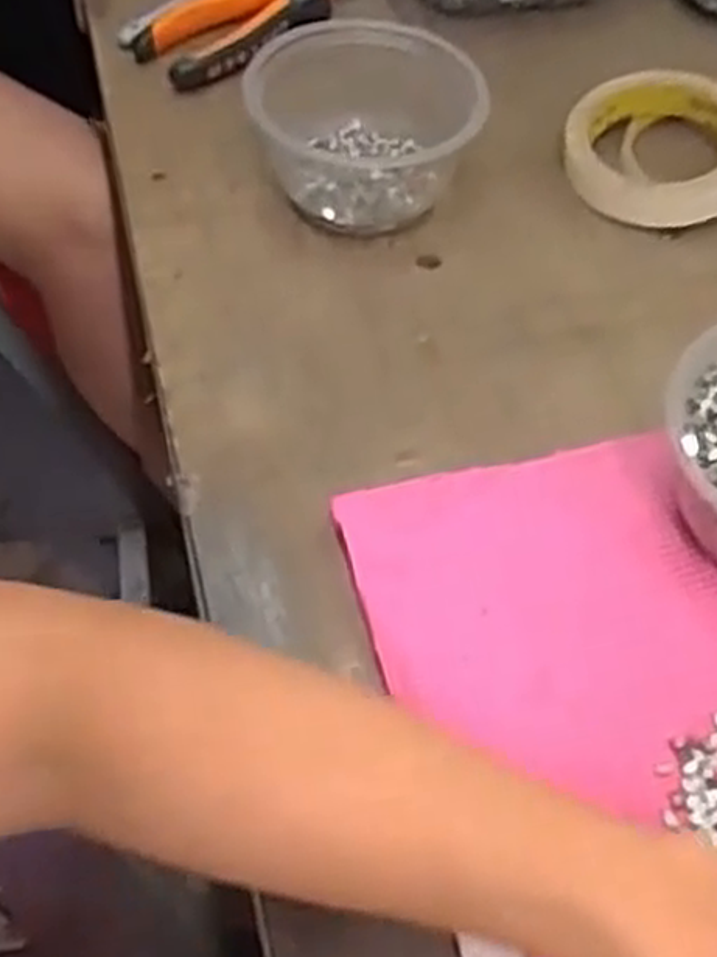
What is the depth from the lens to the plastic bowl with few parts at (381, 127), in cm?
60.7
